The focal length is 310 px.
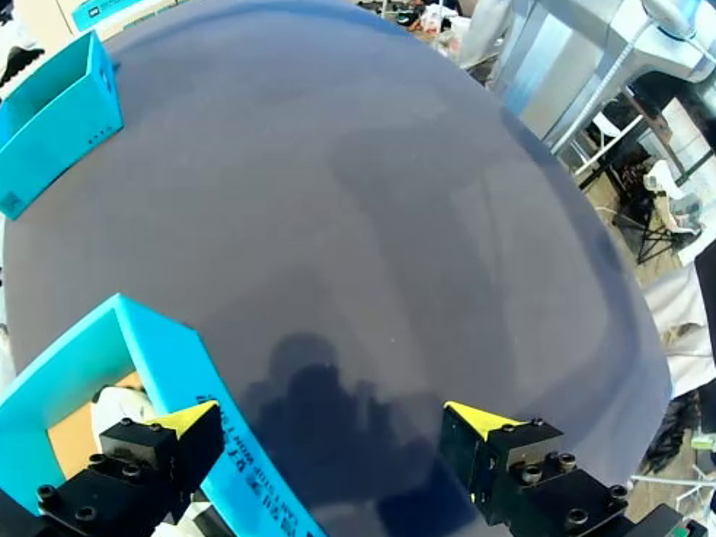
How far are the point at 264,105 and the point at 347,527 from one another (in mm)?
576

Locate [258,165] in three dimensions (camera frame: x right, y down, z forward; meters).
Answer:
(-0.129, -0.139, 0.376)

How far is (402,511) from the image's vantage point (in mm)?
250

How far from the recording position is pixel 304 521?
212mm

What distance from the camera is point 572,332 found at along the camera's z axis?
35.0 centimetres

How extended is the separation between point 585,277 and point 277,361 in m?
0.458

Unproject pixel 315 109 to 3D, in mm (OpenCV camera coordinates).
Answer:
(-61, -245, 426)

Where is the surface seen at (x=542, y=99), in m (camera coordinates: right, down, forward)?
(0.520, -0.477, 0.652)

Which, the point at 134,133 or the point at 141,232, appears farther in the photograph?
the point at 134,133

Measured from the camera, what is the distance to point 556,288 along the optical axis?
1.213 ft

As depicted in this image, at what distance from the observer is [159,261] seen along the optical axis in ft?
1.028

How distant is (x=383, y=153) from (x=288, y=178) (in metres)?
0.135

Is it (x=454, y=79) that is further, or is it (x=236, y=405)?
(x=454, y=79)

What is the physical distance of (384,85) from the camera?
0.470 m

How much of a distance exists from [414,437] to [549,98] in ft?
2.892

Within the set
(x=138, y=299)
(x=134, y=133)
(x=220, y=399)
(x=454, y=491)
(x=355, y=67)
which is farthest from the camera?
(x=355, y=67)

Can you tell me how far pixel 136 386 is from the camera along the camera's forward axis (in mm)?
252

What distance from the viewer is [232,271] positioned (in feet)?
1.053

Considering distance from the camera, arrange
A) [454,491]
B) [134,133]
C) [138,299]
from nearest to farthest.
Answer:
[454,491]
[138,299]
[134,133]

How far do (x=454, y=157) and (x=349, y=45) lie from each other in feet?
1.137

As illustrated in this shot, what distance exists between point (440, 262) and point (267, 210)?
215 mm

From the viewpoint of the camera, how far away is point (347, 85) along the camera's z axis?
45.9 cm

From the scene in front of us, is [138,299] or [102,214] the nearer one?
[138,299]
